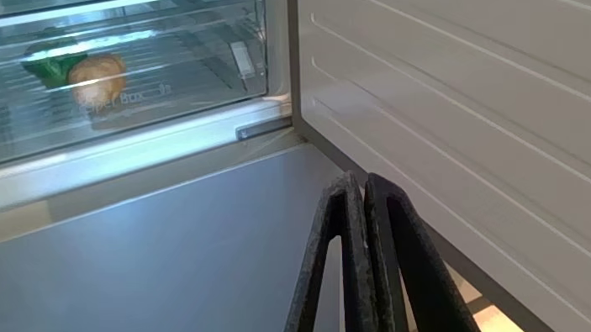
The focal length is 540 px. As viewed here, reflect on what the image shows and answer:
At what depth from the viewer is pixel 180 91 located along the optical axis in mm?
776

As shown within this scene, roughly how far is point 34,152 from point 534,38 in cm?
59.4

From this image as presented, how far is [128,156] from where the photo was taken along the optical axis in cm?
75.0

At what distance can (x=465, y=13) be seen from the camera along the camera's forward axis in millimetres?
437

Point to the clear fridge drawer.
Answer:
(28, 115)

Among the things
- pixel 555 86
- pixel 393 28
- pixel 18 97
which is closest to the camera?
pixel 555 86

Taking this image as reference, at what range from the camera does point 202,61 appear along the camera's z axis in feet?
2.52

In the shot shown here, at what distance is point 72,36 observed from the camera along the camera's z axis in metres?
0.68

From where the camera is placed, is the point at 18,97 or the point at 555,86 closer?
the point at 555,86

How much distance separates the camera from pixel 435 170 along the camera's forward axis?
0.53 meters

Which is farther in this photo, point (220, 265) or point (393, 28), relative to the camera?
point (220, 265)

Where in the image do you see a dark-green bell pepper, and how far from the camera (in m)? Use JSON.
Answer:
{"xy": [50, 64], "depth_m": 0.680}

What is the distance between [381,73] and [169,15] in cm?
30.5

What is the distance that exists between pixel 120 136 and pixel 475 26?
1.607ft

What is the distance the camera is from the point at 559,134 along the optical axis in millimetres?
389

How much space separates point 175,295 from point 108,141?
24.6 centimetres

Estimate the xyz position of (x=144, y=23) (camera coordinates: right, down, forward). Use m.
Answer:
(-0.190, -0.178, 0.711)

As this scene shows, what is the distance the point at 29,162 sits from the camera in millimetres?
697

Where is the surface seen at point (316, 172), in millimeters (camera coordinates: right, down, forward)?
(32, 11, 830)
